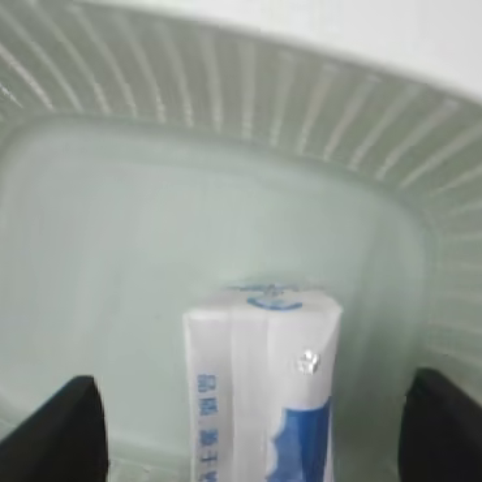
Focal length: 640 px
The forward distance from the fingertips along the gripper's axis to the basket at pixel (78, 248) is 13cm.
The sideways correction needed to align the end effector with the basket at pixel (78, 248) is 7cm left.
